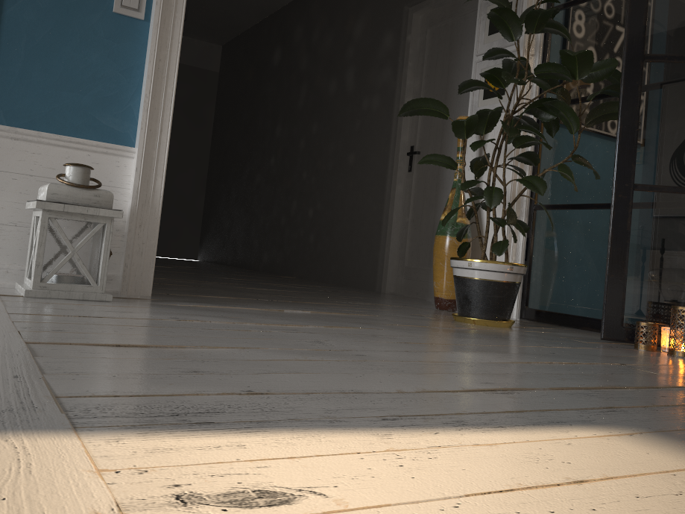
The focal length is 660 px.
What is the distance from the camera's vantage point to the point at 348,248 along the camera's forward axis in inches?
222

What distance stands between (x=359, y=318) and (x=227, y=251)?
18.3 feet

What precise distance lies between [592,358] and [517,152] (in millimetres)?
1855

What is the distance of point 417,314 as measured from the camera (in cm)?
325

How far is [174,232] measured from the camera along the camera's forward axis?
884cm

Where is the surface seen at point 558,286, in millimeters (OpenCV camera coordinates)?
(1162, 155, 3571)

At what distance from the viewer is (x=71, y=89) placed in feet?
8.33

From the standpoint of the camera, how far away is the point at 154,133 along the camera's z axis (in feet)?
8.80

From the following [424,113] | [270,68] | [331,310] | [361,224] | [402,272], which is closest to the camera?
[331,310]

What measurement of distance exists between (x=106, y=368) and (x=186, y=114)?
812 centimetres

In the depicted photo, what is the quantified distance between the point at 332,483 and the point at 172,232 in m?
8.45

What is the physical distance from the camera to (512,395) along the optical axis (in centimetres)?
134

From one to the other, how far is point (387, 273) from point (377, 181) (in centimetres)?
76

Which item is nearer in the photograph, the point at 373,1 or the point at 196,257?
the point at 373,1

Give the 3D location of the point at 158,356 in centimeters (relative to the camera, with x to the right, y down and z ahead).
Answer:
(-38, 20, 137)

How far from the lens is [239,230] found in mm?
7797

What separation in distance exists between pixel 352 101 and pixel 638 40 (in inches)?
129

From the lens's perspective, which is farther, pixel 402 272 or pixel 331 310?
pixel 402 272

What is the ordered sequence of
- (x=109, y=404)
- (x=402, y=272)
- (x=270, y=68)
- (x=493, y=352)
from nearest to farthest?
(x=109, y=404)
(x=493, y=352)
(x=402, y=272)
(x=270, y=68)

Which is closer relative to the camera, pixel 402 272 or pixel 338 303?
pixel 338 303

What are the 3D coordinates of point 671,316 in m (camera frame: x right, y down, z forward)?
(1.24, 0.22, 2.52)

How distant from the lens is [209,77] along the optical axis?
8968 millimetres

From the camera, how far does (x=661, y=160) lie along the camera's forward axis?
2740 millimetres
